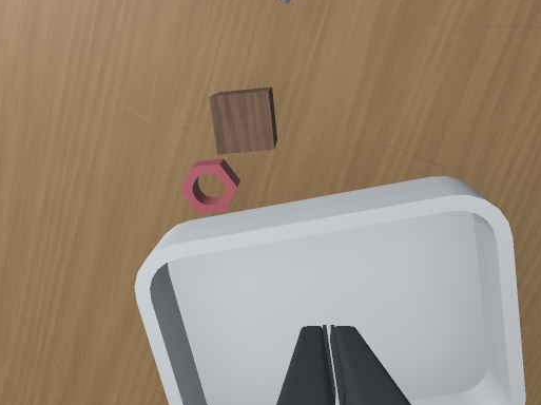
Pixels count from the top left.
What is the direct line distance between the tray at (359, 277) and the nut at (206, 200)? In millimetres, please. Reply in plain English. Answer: From the tray at (359, 277) to the nut at (206, 200) it is 96 mm.
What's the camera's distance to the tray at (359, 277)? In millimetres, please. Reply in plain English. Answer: The tray at (359, 277) appears at a camera distance of 265 mm.
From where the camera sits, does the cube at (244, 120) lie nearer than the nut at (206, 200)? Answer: yep
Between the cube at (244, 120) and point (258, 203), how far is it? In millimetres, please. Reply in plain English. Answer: The Euclidean distance from point (258, 203) to the cube at (244, 120) measures 56 mm.
